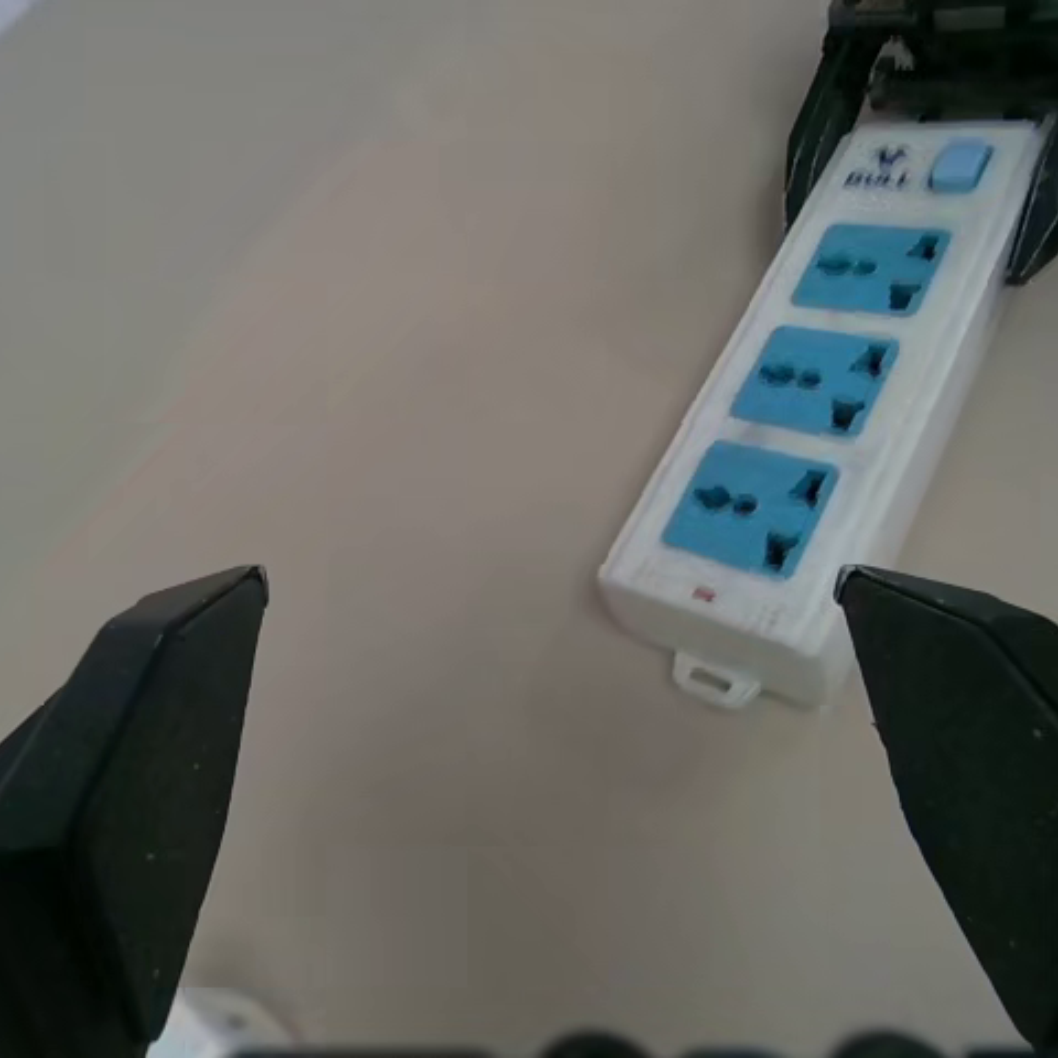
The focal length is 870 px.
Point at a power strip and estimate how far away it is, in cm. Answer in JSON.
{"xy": [792, 474], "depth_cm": 20.8}
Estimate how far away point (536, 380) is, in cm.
28.9
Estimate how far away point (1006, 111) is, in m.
0.24
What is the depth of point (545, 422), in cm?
27.9
